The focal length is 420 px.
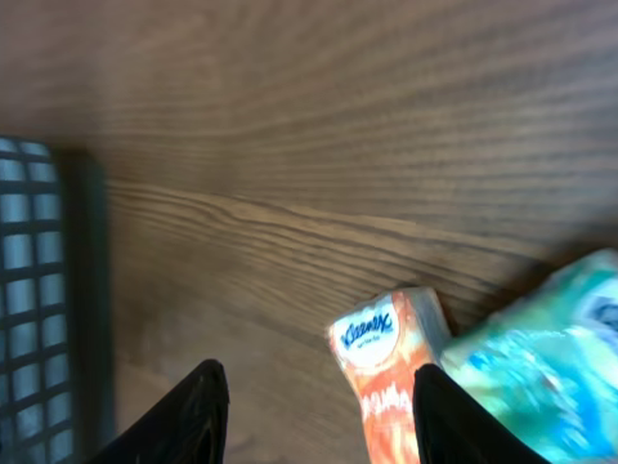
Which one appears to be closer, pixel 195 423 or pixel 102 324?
pixel 195 423

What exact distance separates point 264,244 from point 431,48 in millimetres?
146

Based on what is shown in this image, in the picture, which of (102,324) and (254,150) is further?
(102,324)

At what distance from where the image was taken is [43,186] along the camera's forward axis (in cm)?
35.2

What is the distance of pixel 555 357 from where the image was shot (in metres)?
0.135

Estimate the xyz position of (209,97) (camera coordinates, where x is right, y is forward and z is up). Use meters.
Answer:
(-0.068, 0.287, 0.092)

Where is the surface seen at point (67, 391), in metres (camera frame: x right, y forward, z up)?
(-0.216, 0.384, -0.143)

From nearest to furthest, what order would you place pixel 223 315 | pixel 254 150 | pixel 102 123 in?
pixel 254 150 → pixel 223 315 → pixel 102 123

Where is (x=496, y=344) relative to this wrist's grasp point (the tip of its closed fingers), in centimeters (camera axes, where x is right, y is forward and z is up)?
(6.4, 5.5, -0.7)

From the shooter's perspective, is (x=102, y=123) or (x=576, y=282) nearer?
(x=576, y=282)

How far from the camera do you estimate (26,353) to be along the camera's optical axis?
0.351m

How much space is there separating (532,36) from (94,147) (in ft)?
1.250

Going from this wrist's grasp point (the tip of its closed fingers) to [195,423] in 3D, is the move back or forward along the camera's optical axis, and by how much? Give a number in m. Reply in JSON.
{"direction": "back", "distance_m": 0.029}

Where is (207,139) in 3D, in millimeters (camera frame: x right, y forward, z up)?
(-69, 292, 64)

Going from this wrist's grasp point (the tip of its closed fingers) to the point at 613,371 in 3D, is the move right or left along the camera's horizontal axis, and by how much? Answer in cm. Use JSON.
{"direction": "right", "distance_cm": 9.0}

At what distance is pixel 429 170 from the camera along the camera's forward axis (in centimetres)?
19.0

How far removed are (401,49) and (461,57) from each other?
31mm

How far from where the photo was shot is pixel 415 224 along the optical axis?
196 millimetres

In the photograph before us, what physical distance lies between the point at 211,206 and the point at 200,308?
0.257 ft

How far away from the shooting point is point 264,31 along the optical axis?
9.80 inches

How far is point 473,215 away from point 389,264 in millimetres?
49

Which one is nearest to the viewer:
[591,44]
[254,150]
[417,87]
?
[591,44]

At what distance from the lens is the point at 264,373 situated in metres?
0.276

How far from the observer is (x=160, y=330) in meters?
0.356

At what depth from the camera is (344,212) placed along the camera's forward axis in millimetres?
223

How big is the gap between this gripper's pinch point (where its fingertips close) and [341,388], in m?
0.150

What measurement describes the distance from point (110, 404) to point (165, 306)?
0.162 metres
